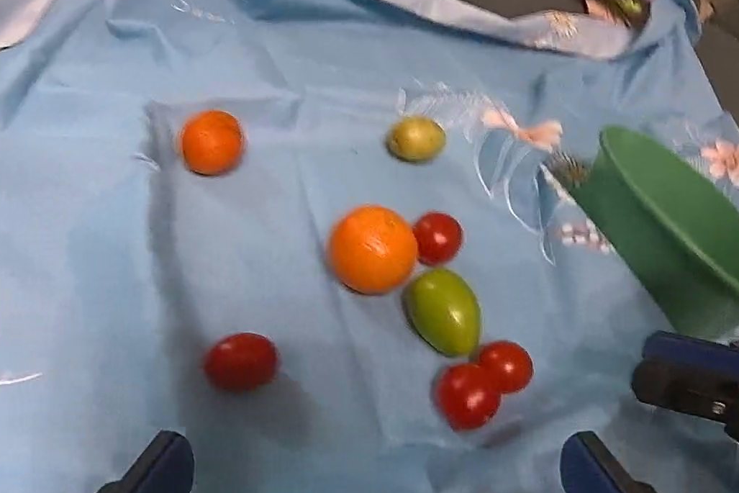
Operator: If a banner gradually covered the image from the top down, which of the yellow-green fruit at x=417, y=138 or the green oval fruit at x=444, y=309 would be hidden first?
Robot: the yellow-green fruit
Operator: If a sensor reports each object's distance from the lens in meters, which reading would be lower, the green oval fruit at x=444, y=309 or the yellow-green fruit at x=417, y=138?
Robot: the green oval fruit
Operator: After rotating the image 180 degrees, would the yellow-green fruit at x=417, y=138 be shown lower than the green oval fruit at x=444, y=309?
Robot: yes
